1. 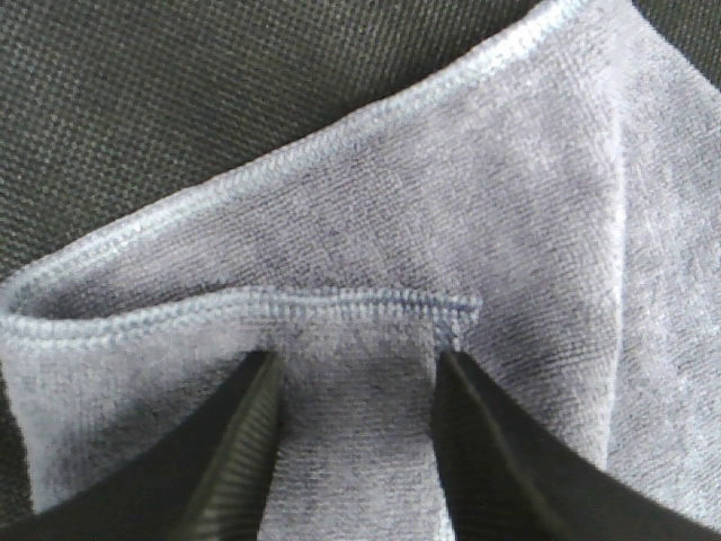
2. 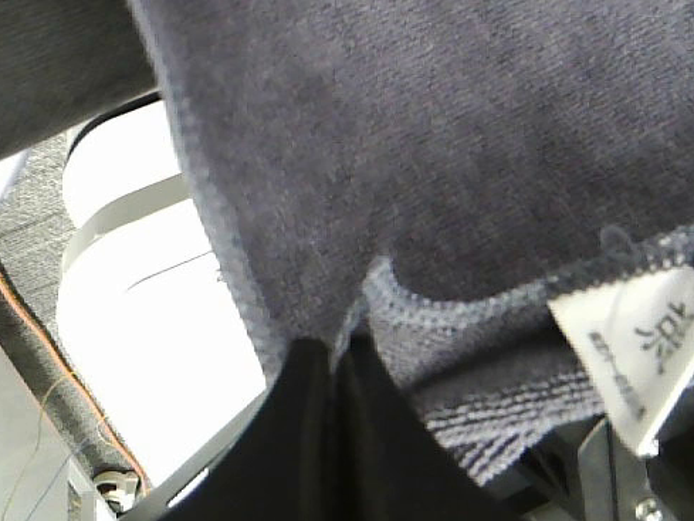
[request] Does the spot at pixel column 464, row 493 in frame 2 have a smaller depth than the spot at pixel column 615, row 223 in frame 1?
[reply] yes
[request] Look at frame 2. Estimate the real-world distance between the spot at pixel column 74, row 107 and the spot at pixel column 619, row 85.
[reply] ~134 millimetres
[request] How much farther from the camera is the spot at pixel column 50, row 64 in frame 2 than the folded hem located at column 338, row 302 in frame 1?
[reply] 38 millimetres
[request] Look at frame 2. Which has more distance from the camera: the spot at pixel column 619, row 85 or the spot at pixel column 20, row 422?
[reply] the spot at pixel column 20, row 422
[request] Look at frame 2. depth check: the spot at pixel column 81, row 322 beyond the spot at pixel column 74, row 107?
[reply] yes
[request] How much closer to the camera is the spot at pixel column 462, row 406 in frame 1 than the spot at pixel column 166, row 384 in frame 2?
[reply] 365 millimetres
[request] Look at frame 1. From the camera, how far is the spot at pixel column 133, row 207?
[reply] ~120 millimetres
